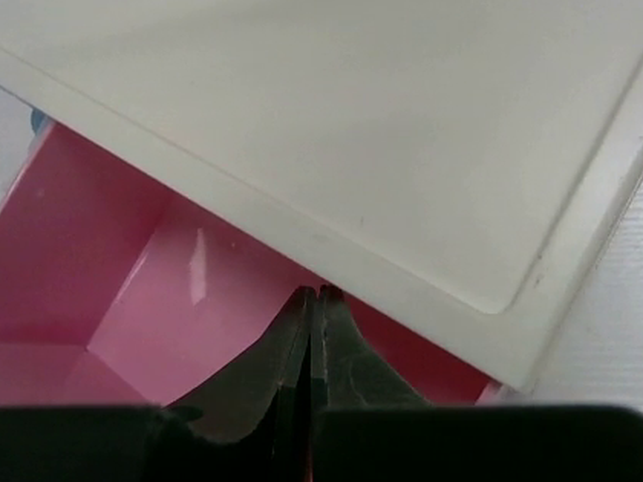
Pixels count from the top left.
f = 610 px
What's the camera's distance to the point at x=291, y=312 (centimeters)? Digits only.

12

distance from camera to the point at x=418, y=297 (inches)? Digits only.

5

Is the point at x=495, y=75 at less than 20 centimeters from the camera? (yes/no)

yes

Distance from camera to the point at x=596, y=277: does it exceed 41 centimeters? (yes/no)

no

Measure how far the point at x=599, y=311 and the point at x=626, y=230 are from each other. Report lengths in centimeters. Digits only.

4

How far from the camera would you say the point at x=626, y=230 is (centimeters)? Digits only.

26

